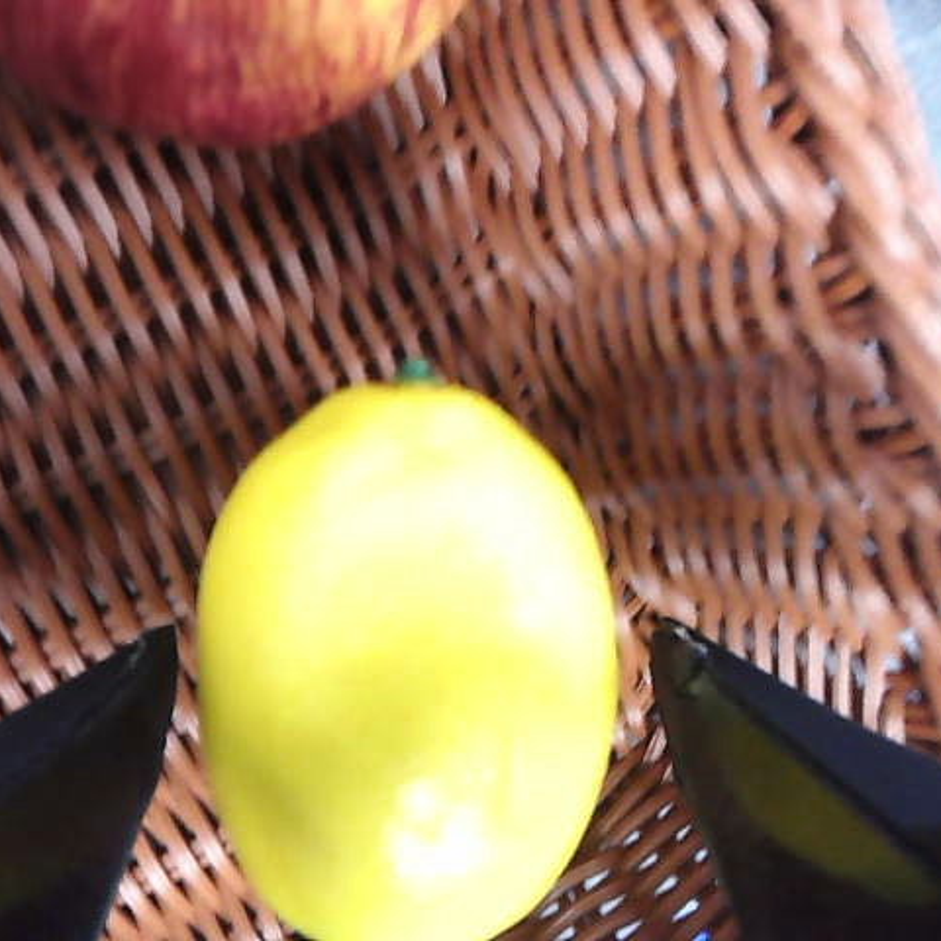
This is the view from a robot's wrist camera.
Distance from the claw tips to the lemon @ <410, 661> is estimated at 24 millimeters.
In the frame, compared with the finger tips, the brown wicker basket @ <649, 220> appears higher.
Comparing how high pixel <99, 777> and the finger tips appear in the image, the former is lower.
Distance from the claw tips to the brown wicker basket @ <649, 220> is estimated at 72 millimeters.
